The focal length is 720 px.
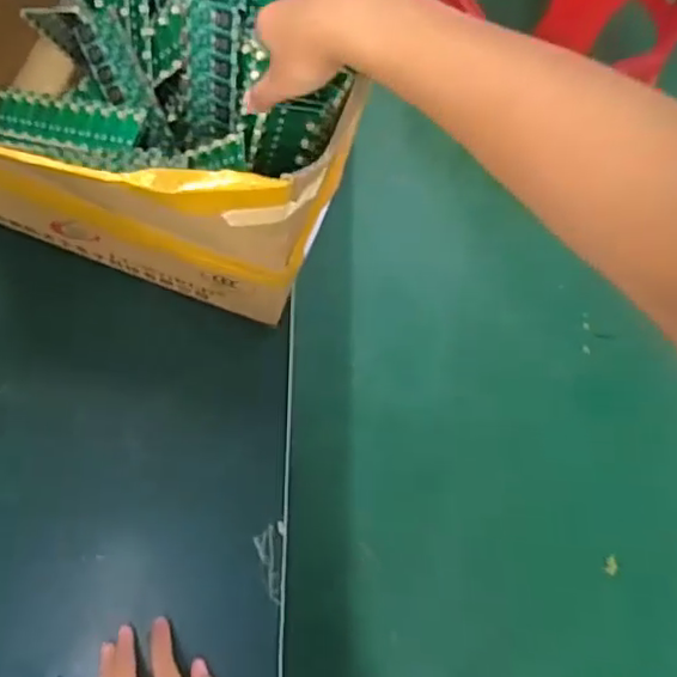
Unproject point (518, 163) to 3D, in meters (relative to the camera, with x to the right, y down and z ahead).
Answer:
(0.075, -0.076, 0.324)

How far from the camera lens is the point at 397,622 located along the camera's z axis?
1515mm

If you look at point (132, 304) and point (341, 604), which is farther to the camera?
point (341, 604)

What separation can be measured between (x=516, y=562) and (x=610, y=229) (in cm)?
126.6

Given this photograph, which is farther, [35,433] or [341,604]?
[341,604]

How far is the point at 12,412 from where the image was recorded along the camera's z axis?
2.002ft

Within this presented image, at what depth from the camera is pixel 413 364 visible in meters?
1.49

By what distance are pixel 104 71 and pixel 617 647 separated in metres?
1.27

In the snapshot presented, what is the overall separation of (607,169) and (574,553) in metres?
1.24

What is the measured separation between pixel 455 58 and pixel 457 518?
1.28 metres

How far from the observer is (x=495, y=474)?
4.841ft

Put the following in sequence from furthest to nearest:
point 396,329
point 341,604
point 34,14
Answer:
1. point 396,329
2. point 341,604
3. point 34,14

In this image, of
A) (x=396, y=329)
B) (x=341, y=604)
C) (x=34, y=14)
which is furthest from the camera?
(x=396, y=329)

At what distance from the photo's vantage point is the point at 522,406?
4.727 feet

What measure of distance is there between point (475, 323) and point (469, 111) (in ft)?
3.74

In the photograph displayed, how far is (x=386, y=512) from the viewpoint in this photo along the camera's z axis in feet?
5.04

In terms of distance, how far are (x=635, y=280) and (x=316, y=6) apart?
8.34 inches

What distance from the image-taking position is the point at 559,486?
142.1cm

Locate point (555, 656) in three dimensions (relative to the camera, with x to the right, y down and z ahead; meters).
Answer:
(0.380, 0.575, 1.424)

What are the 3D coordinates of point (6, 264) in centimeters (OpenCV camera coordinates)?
(-31.1, -6.9, 63.2)

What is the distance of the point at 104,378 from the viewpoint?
2.064ft

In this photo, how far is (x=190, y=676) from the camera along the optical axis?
1.902ft
